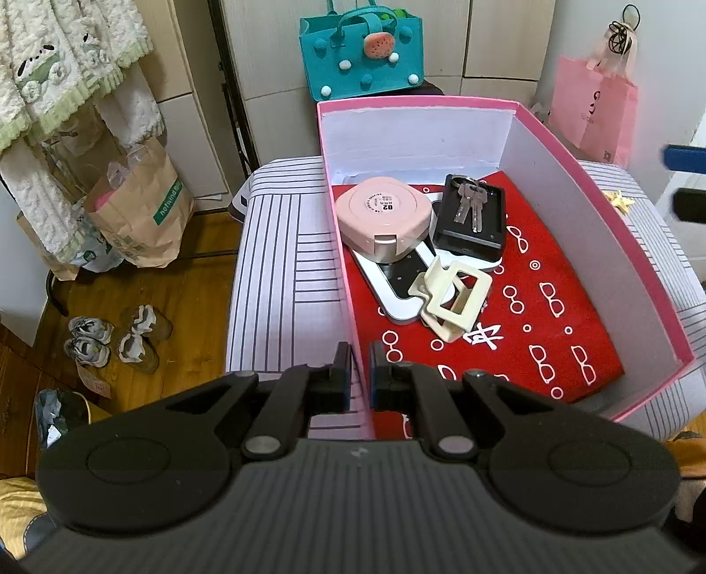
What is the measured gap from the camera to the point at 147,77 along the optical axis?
74.8cm

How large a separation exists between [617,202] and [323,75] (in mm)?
659

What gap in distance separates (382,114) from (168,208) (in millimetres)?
859

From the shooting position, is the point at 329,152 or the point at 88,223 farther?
the point at 88,223

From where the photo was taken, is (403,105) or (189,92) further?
(189,92)

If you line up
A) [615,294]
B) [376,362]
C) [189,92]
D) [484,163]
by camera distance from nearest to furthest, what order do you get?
[376,362], [615,294], [484,163], [189,92]

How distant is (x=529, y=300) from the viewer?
0.240 metres

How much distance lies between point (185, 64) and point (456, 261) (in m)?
1.014

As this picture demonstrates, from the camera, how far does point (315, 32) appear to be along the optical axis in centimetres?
62.7

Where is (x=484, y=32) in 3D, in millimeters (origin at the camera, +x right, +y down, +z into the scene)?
(400, -758, 775)

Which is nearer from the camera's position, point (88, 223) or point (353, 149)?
point (353, 149)

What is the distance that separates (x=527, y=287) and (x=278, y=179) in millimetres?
285

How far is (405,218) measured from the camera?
254 mm

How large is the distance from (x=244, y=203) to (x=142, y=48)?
0.650m

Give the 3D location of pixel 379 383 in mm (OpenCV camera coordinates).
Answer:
(7, 34, 97)

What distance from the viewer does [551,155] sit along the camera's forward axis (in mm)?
245

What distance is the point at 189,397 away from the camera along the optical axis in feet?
0.232

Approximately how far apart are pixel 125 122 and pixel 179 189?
30.0 cm

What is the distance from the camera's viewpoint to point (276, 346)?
245 millimetres

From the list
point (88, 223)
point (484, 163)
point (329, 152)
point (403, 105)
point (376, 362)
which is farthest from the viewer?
point (88, 223)

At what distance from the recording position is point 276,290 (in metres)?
0.275

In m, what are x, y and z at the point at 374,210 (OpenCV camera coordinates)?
(0.013, -0.050, 0.260)

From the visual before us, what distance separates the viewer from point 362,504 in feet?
0.147
